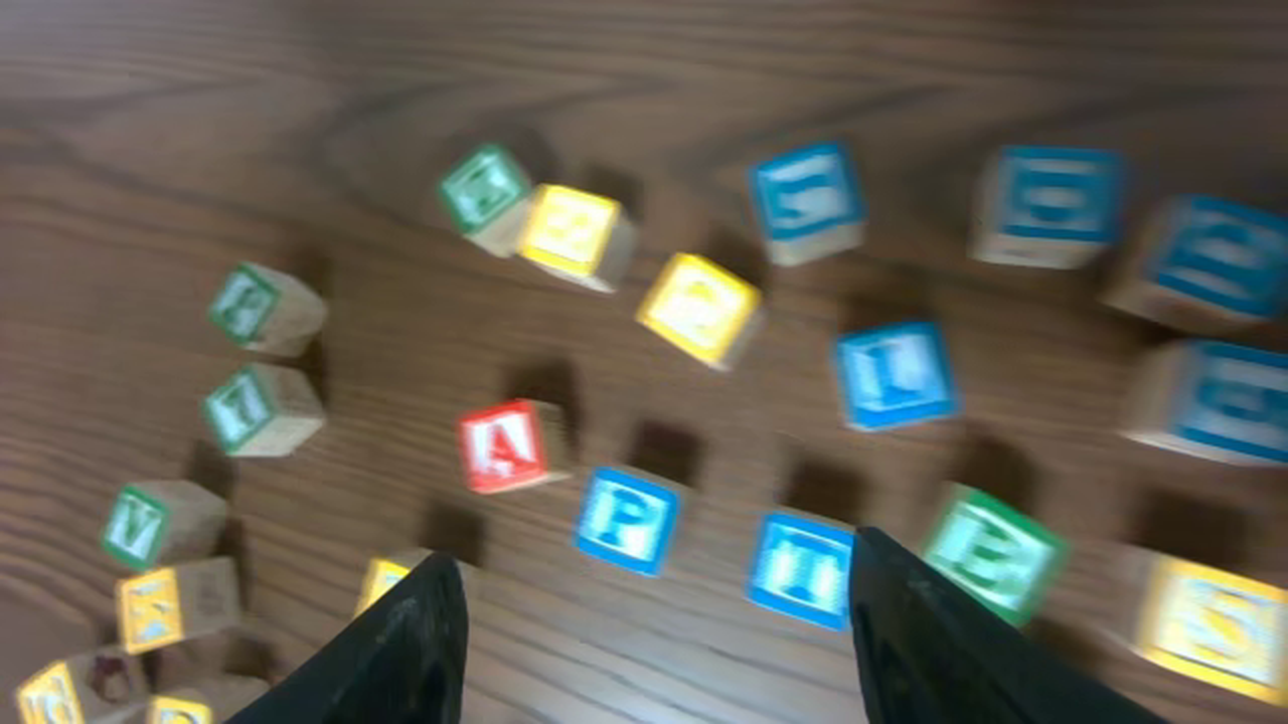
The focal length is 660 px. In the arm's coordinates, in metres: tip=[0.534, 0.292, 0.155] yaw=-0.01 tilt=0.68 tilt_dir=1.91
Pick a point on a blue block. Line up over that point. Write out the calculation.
Blue block: at (797, 584)
Going straight down, the gripper lands at: (749, 535)
Gap right in the image ≈ 0.018 m
Gap up in the image ≈ -0.013 m
Image right, in the arm's axes = (cos(yaw), sin(yaw)) = (cos(-0.01), sin(-0.01)) = (1.000, -0.010)
Image up, in the arm's axes = (-sin(yaw), cos(yaw)) = (0.010, 1.000)
Move = gap right × image right + gap up × image up = 0.018 × (1.000, -0.010) + (-0.013) × (0.010, 1.000) = (0.018, -0.013) m
Goal = tip + move = (0.534, 0.292) + (0.018, -0.013) = (0.552, 0.279) m
Length of the move = √(0.018² + (-0.013)²) = 0.022 m
Lined up before moving (within 0.02 m)? 0.022 ≥ 0.02, so no
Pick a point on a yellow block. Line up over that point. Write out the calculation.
Yellow block: at (1210, 634)
Going straight down, the gripper lands at: (749, 535)
Gap right in the image ≈ 0.128 m
Gap up in the image ≈ -0.022 m
Image right, in the arm's axes = (cos(yaw), sin(yaw)) = (cos(-0.01), sin(-0.01)) = (1.000, -0.010)
Image up, in the arm's axes = (-sin(yaw), cos(yaw)) = (0.010, 1.000)
Move = gap right × image right + gap up × image up = 0.128 × (1.000, -0.010) + (-0.022) × (0.010, 1.000) = (0.128, -0.023) m
Goal = tip + move = (0.534, 0.292) + (0.128, -0.023) = (0.662, 0.269) m
Length of the move = √(0.128² + (-0.023)²) = 0.130 m
Lined up before moving (within 0.02 m)? 0.130 ≥ 0.02, so no
